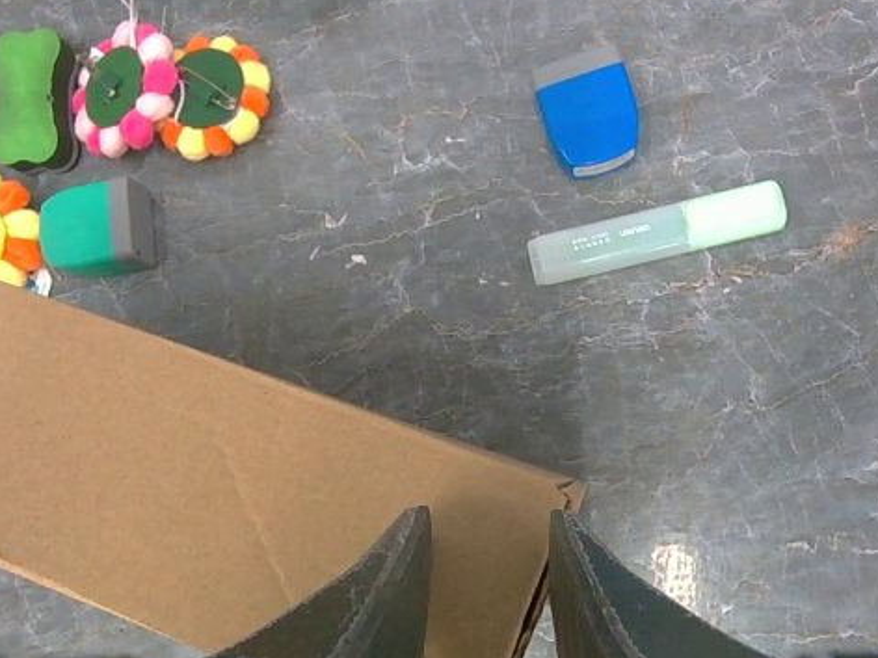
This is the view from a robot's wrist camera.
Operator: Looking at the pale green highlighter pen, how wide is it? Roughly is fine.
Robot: 2 cm.
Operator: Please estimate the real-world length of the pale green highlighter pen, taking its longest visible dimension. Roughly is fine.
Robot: 12 cm.
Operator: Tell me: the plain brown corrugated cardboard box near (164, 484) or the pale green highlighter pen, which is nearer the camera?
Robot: The plain brown corrugated cardboard box.
